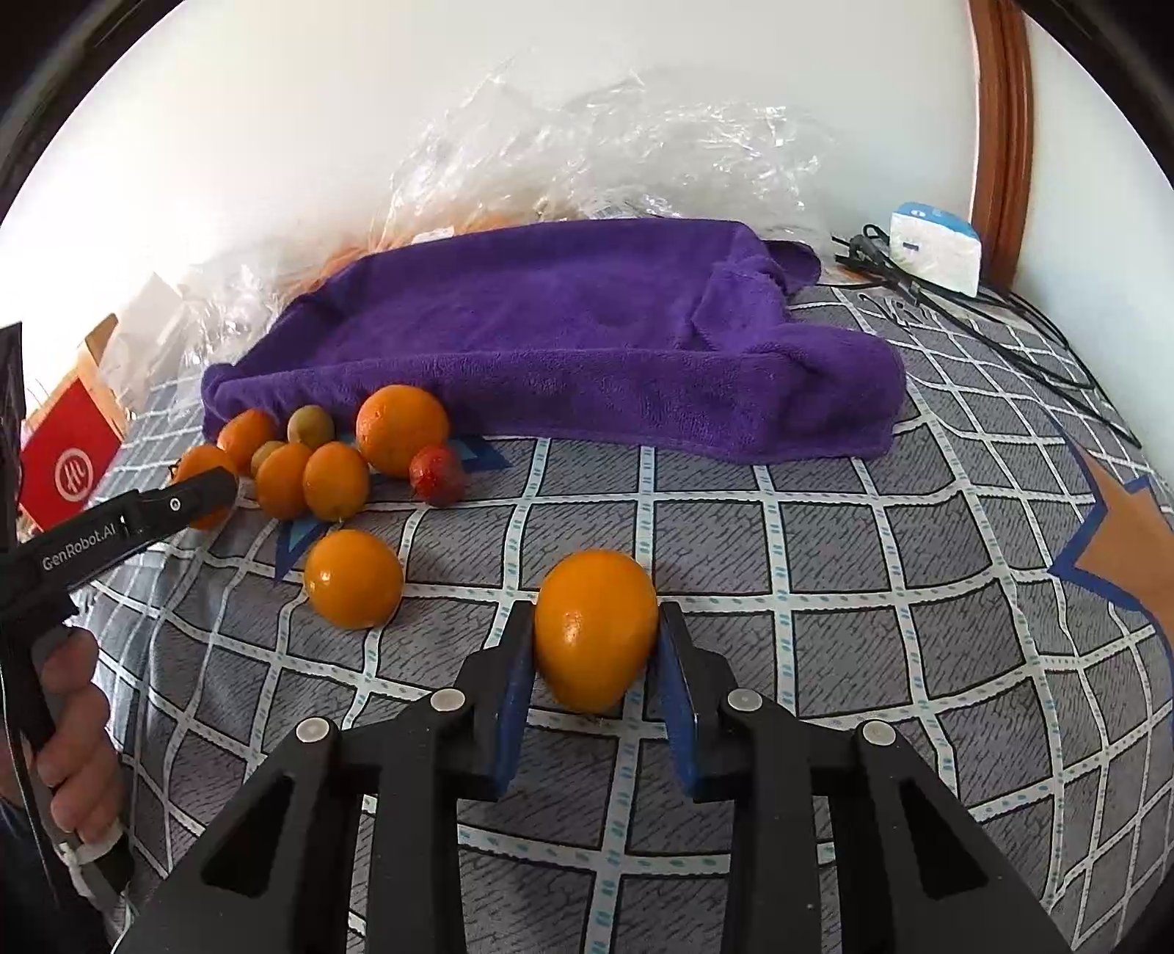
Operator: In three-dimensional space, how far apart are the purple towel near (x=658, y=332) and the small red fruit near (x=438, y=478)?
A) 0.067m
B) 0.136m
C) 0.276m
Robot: B) 0.136m
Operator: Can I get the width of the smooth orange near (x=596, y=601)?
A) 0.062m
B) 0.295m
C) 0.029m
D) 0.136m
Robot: C) 0.029m
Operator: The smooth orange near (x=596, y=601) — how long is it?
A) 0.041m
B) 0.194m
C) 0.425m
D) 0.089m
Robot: A) 0.041m
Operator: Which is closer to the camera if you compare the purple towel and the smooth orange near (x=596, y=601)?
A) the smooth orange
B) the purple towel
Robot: A) the smooth orange
